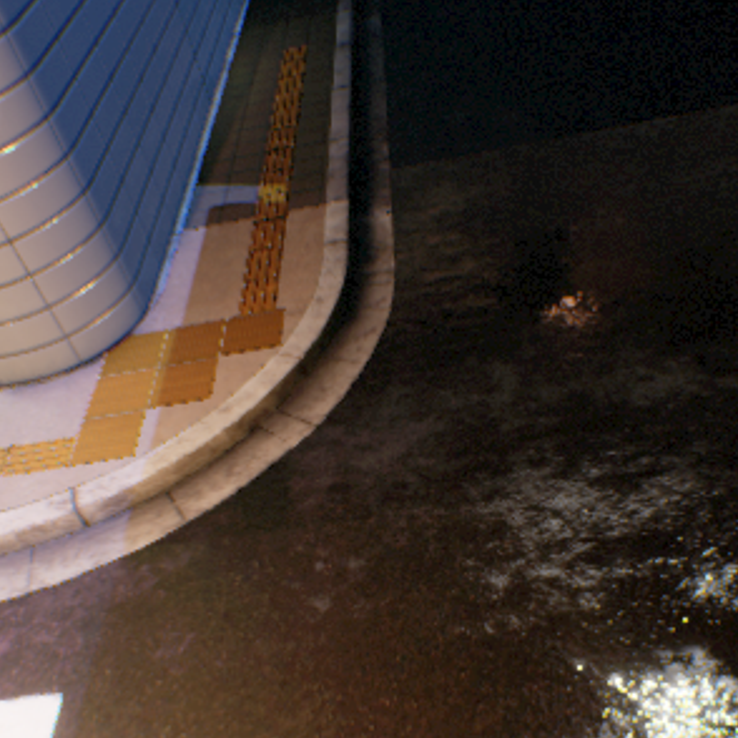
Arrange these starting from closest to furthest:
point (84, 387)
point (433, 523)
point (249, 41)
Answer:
point (433, 523) < point (84, 387) < point (249, 41)

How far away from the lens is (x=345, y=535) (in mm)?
4996

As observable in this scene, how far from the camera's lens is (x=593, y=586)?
4.33 metres

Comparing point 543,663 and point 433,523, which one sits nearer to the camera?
point 543,663

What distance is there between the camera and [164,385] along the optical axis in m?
6.27

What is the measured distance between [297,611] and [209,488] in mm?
1320

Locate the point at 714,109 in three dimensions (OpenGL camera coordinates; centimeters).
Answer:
(343, 248, -837)

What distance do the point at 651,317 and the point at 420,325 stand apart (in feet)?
5.81

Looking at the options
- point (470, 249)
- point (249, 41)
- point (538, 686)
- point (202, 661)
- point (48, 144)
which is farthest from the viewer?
point (249, 41)

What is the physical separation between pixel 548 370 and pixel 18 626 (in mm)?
3960

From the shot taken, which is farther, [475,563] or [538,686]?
[475,563]

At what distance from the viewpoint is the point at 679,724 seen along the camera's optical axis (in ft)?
11.9

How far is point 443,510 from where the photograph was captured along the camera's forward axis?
499cm

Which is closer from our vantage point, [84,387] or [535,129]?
[84,387]

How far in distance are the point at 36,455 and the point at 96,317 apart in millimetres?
1249

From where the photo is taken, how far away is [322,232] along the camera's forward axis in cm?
762

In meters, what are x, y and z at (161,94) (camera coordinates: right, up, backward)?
(-2.04, 2.62, -8.63)

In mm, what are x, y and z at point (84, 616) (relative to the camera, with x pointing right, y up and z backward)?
(-1787, -1576, -4919)

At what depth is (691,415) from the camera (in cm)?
520

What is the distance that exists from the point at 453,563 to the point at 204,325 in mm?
3202

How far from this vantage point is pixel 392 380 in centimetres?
611

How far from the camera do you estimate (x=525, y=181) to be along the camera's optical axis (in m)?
8.02

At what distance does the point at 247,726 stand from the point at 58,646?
4.72 feet
